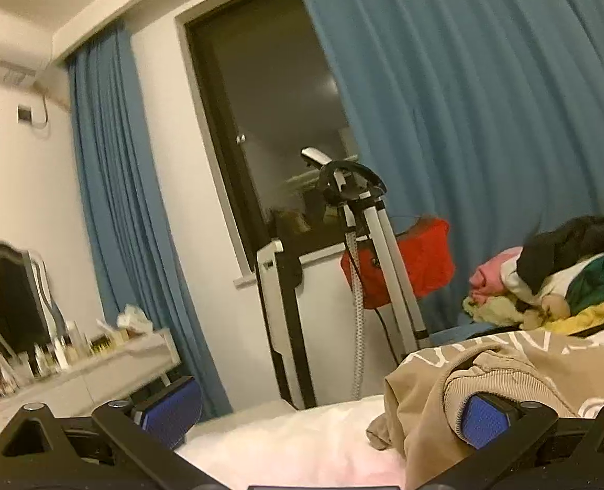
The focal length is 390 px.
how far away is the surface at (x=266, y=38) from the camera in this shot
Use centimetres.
Approx. 180 centimetres.
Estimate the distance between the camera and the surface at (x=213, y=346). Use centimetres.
Approx. 175 centimetres.
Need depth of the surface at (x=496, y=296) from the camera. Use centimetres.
Approx. 114 centimetres.
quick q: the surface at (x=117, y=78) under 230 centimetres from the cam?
Yes.
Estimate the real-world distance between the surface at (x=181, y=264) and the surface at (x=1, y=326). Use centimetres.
Approx. 88 centimetres.
